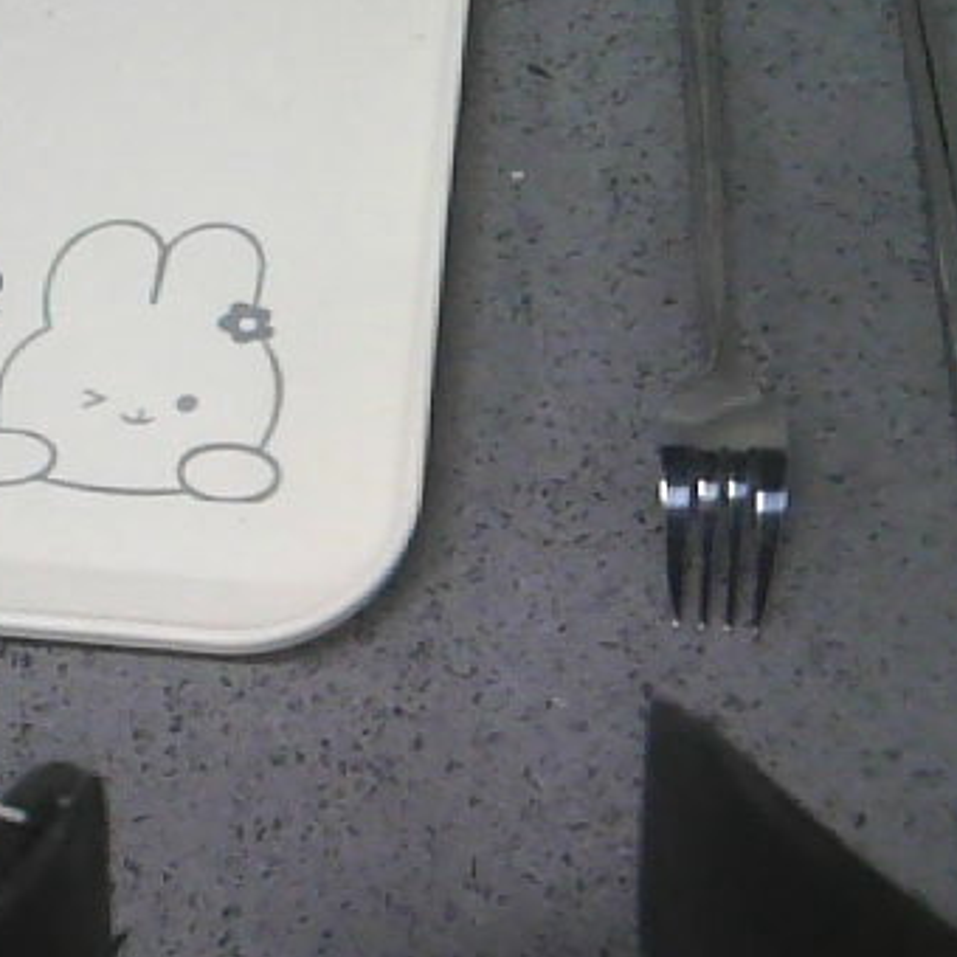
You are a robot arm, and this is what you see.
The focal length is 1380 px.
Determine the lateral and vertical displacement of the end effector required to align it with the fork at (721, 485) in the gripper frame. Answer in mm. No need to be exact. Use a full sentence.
To center the fork at (721, 485) on the tool axis, the gripper moves 67 millimetres to the right and 26 millimetres down.
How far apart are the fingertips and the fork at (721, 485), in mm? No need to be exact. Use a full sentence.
The gap between the jaw tips and the fork at (721, 485) is about 171 millimetres.
